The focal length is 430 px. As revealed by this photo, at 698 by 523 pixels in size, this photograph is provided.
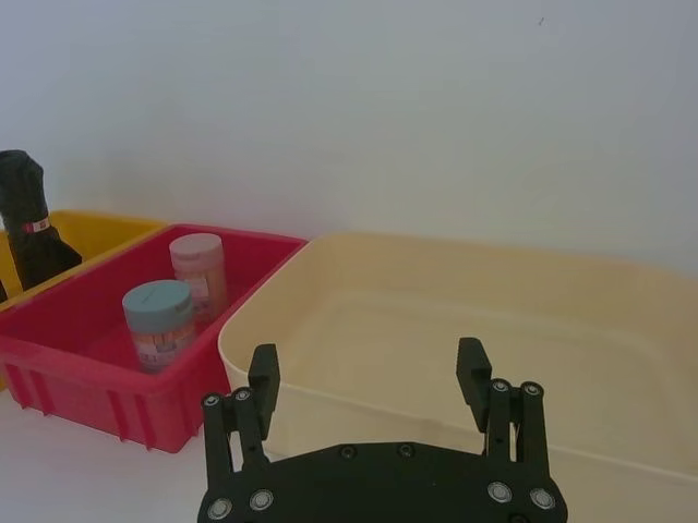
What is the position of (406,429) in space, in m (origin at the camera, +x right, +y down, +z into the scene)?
(0.027, 0.083, 0.209)

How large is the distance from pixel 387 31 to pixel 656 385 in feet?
1.23

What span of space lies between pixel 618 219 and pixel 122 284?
1.568 feet

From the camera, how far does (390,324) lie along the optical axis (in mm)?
444

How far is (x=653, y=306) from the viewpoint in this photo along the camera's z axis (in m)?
0.39

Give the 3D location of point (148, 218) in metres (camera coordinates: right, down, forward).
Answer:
(-0.262, -0.056, 0.554)

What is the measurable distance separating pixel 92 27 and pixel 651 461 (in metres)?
0.65

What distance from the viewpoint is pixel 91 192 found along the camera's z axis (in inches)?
22.22

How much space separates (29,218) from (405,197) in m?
0.39

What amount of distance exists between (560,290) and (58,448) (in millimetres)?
439

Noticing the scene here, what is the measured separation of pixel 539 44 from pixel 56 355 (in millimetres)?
425

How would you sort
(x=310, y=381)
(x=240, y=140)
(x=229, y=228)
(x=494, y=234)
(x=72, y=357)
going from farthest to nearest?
(x=229, y=228) > (x=240, y=140) > (x=494, y=234) > (x=310, y=381) > (x=72, y=357)

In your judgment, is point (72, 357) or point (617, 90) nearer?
point (72, 357)

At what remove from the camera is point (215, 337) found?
309mm

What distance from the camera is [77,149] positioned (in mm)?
540

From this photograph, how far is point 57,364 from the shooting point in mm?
279

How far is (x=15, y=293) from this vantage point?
1.625ft

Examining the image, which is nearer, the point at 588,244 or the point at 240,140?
the point at 588,244

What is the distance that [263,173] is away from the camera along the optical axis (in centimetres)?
47.9

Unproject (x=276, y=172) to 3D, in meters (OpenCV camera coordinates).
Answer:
(-0.082, -0.098, 0.473)

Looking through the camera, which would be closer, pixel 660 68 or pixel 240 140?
pixel 660 68

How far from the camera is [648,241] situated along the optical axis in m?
0.38

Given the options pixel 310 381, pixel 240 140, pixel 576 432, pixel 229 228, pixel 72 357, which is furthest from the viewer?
pixel 229 228
